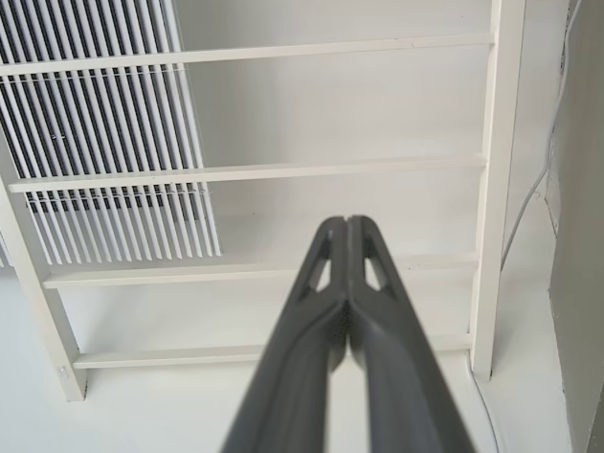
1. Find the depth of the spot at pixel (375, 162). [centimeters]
76.4 cm
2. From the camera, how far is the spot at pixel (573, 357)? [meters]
0.871 m
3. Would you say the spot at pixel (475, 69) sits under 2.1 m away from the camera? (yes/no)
yes
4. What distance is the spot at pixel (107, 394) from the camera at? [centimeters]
104.9 cm
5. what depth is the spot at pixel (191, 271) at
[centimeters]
88.1 cm
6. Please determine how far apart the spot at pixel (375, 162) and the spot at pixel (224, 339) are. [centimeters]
51.4 cm
